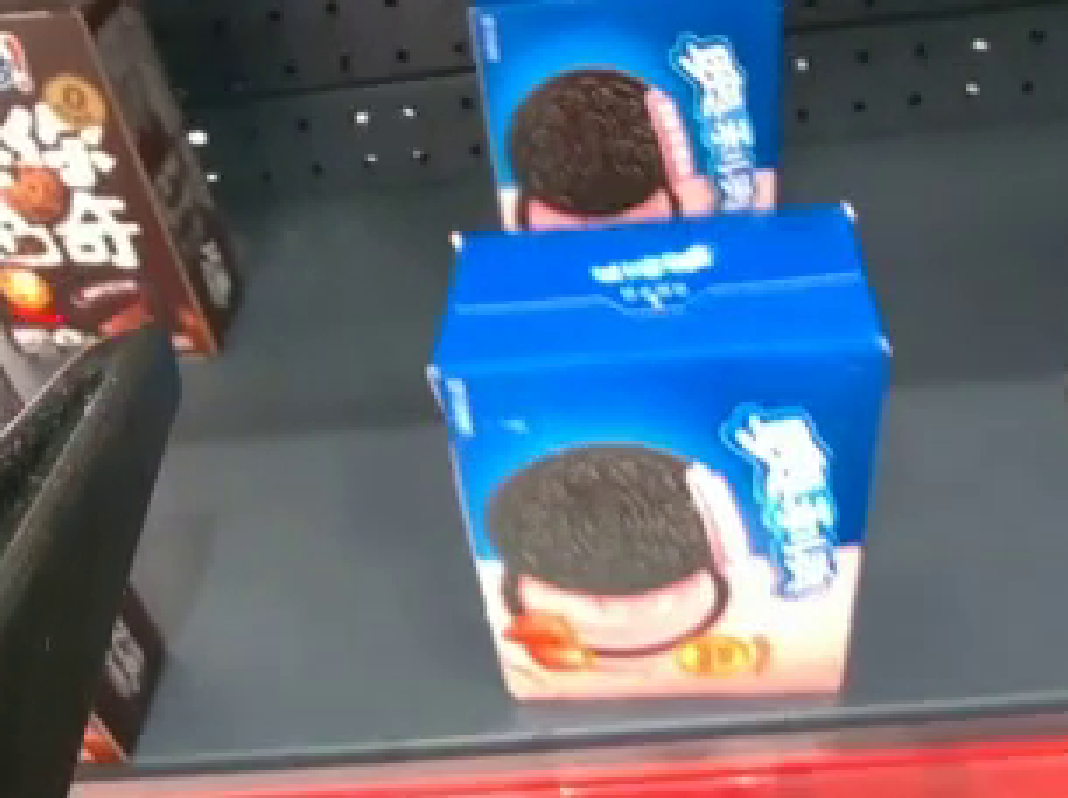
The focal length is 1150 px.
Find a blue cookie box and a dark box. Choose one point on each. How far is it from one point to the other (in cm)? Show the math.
Blue cookie box: pixel (597, 5), depth: about 35.9 cm
Dark box: pixel (8, 68), depth: about 39.5 cm
Difference across the image: about 20.3 cm
Depth difference = 39.5 - 35.9 = 3.6 cm
Total distance = sqrt(difference across the image^2 + depth difference^2) = sqrt(20.3^2 + 3.6^2) = 20.6 cm
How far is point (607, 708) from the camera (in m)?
0.336
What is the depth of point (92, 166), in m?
0.419
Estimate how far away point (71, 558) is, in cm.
9.9
